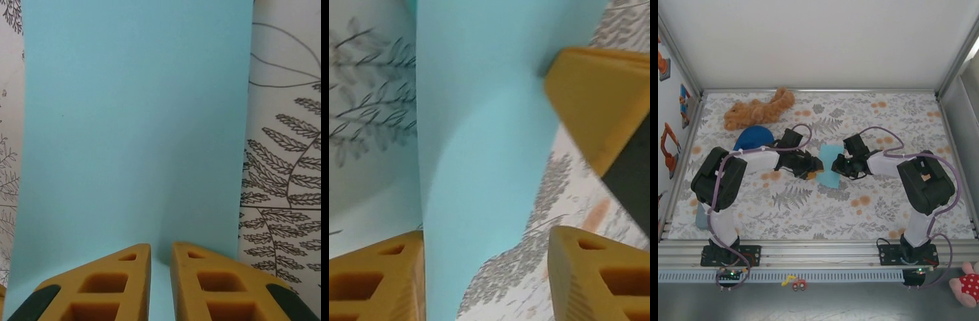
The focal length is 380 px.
To center the paper near (506, 18) on the gripper's axis, what sideways and vertical motion is required?
[1] right: 0.5 centimeters, up: 4.6 centimeters
[2] right: 0.5 centimeters, down: 4.6 centimeters

1

So how far away from us is the paper near (506, 18) in this picture?
[1] 3.6 centimeters
[2] 11.4 centimeters
[3] 6.4 centimeters
[4] 2.0 centimeters

2

